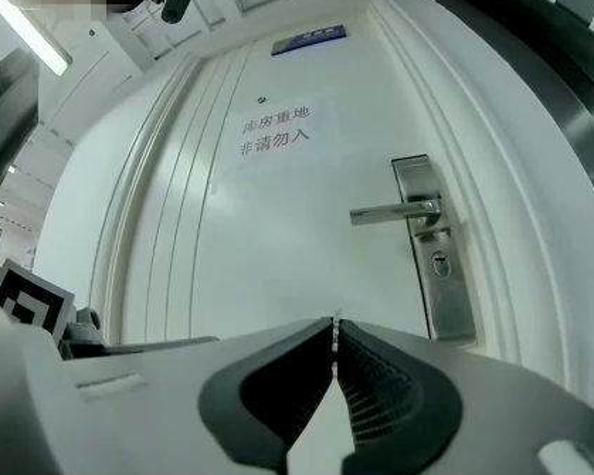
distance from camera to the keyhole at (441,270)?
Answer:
Roughly 27.2 cm.
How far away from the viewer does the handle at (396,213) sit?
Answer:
Roughly 26.9 cm.
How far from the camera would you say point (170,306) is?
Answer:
Roughly 46.4 cm.
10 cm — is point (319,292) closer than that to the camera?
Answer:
No.
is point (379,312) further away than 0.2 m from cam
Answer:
Yes.
